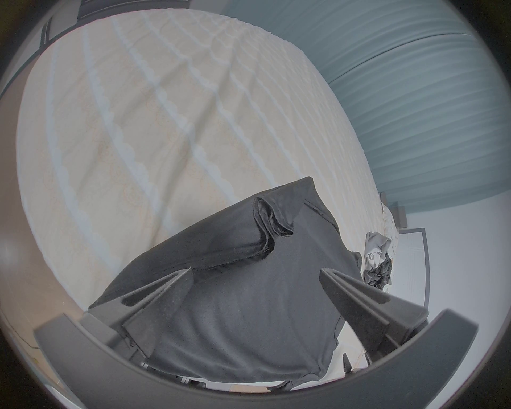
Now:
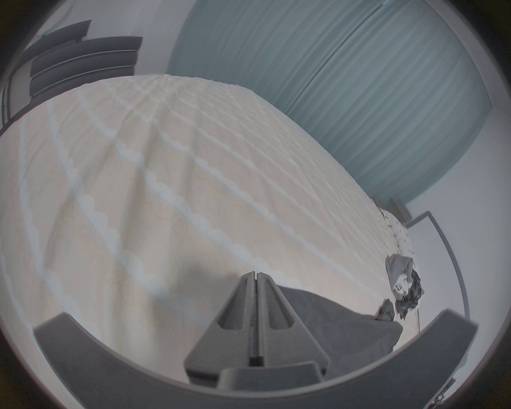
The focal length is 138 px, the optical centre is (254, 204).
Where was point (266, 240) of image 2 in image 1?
[286, 133]
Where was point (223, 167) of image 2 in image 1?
[271, 89]
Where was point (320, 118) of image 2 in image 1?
[358, 100]
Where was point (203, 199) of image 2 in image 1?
[258, 97]
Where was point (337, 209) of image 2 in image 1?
[340, 161]
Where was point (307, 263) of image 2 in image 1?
[306, 162]
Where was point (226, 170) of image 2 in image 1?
[272, 92]
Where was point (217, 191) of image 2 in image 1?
[266, 98]
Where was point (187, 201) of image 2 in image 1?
[250, 93]
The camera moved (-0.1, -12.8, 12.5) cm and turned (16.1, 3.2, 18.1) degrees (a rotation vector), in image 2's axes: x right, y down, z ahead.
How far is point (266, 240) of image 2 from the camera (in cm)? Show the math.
Same point in image 1: (286, 133)
Lens distortion: too large to triangulate
Depth ≈ 17.9 cm
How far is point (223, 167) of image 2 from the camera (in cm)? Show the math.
Same point in image 1: (271, 89)
Lens distortion: too large to triangulate
Depth ≈ 21.2 cm
